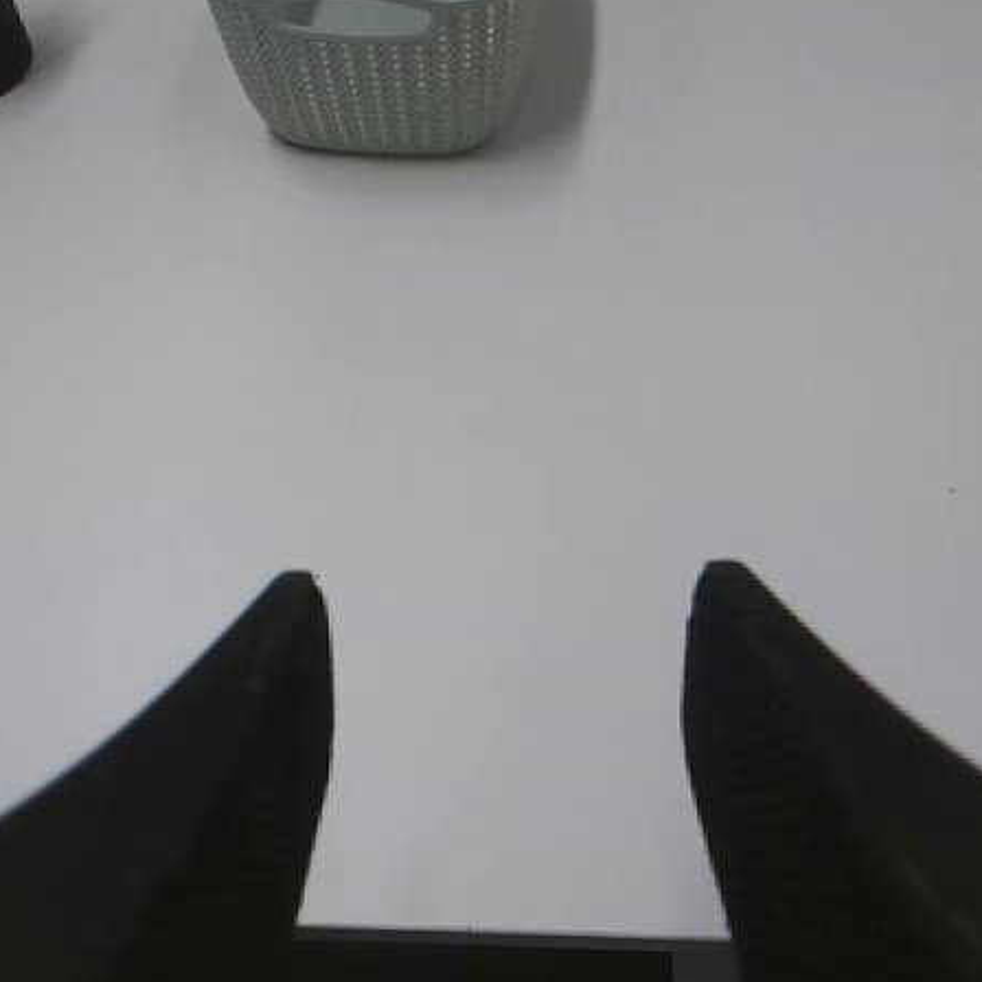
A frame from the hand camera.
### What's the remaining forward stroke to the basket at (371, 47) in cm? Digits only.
39.1

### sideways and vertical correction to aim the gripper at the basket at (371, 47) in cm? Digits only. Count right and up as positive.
[-5.4, 2.9]

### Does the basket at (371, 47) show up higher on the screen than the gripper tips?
yes

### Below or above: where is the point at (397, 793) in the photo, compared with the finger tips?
below

